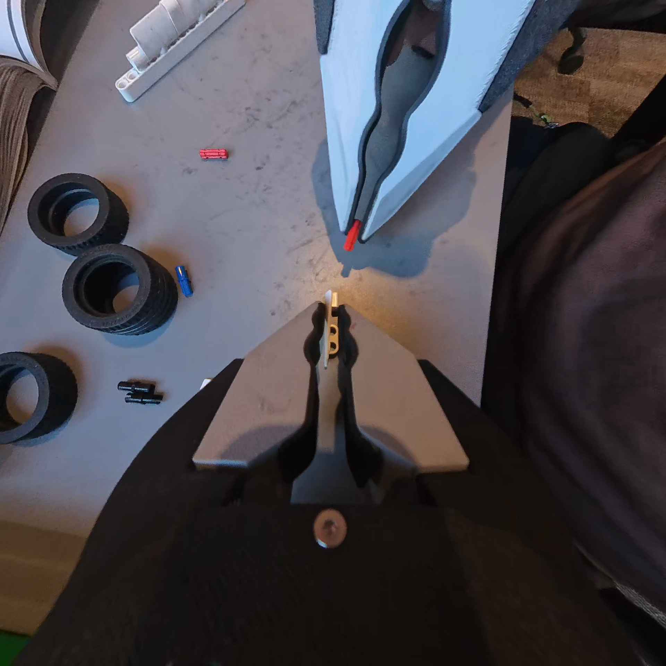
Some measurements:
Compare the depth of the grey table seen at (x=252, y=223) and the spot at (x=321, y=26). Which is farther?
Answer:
It would be the grey table seen at (x=252, y=223).
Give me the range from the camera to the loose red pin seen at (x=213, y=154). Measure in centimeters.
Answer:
Close to 16 centimeters.
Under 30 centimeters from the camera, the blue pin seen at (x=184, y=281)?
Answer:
Yes
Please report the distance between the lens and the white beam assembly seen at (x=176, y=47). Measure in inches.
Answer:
The camera is 7 inches from the white beam assembly seen at (x=176, y=47).
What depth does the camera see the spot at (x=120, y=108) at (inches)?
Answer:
Approximately 7 inches.
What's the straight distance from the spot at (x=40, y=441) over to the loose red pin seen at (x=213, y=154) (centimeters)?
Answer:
Around 18 centimeters.
